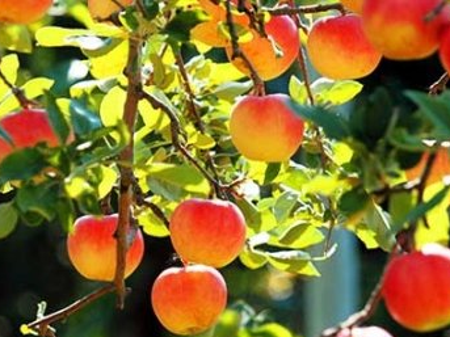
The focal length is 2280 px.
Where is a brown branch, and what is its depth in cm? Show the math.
Pixel: (129, 163)
Edges: (118, 307), (134, 37)
Span in the image = √((134 - 118)² + (307 - 37)²) = 270 px
Real span ≈ 25.6 cm
Depth = focal length · real span / span in the image = 2280 · 25.6 / 270 = 216.2 cm
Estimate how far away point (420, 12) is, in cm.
186.5
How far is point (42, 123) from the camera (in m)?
2.093
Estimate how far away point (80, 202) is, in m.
2.025
